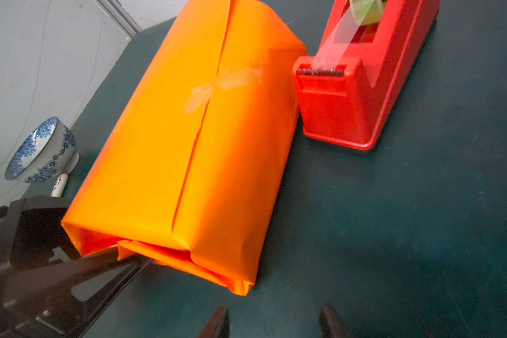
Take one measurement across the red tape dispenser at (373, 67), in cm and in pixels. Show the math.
Actual size ≈ 6.9 cm
Edges: (321, 43), (404, 82)
Size in the image = sqrt((404 - 321)^2 + (82 - 43)^2) = 92 px
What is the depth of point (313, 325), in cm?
13.9
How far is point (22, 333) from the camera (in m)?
0.136
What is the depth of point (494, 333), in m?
0.106
